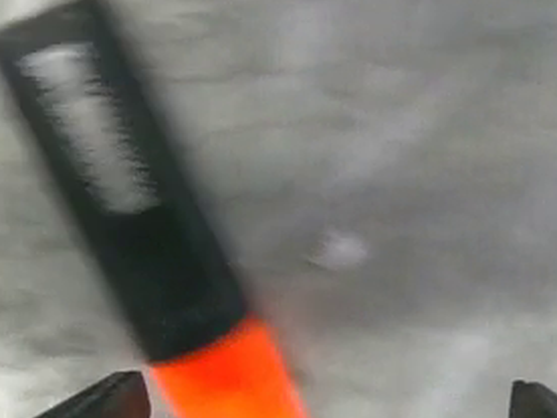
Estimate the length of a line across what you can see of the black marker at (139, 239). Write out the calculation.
Physical span ~ 2.3 cm
Opposite edges: (96, 262), (200, 208)
Span in the image = sqrt((200 - 96)**2 + (262 - 208)**2) = 117 px
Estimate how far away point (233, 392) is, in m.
0.178
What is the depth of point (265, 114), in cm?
16.7
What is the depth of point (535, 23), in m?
0.175
